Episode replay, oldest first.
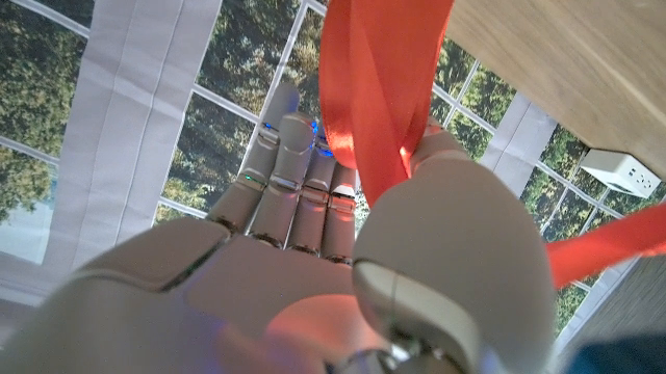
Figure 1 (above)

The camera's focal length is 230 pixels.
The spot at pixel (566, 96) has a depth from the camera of 42.3 centimeters.
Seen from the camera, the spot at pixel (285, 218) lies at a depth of 10.6 centimeters.
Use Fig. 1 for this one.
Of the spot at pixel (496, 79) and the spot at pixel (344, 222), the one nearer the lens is the spot at pixel (344, 222).
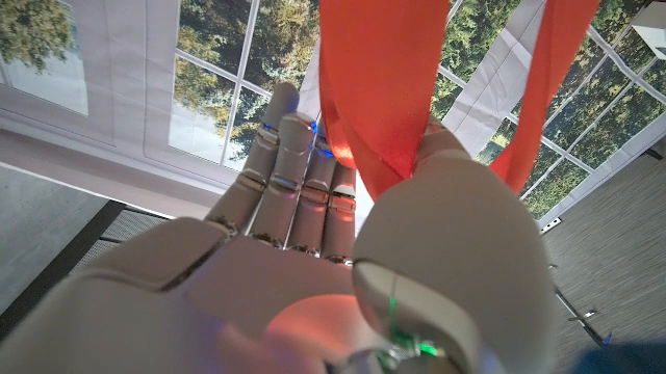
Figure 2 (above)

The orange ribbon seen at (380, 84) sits 8.6 centimeters from the camera.
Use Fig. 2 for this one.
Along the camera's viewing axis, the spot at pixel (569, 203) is 75.3 centimeters out.
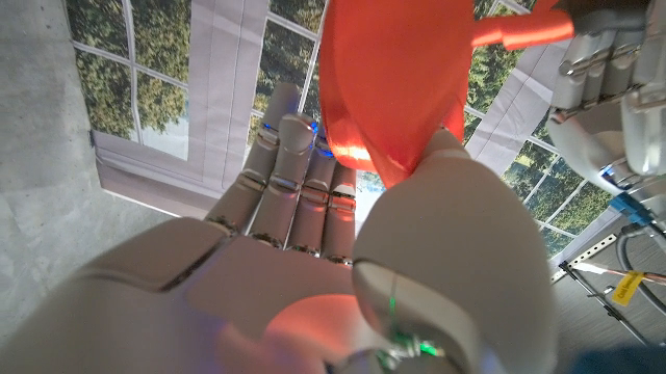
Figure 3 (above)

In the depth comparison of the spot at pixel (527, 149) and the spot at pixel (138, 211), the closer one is the spot at pixel (527, 149).
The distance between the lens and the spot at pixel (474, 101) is 58.3 centimeters.
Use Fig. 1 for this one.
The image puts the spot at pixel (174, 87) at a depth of 38.4 centimeters.
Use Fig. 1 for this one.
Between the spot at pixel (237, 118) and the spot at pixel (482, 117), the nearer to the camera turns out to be the spot at pixel (237, 118).
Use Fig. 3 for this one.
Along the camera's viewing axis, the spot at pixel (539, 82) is 56.7 centimeters out.
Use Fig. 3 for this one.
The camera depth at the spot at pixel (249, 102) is 58.4 centimeters.
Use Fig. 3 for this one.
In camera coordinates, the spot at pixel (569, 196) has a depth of 71.6 centimeters.
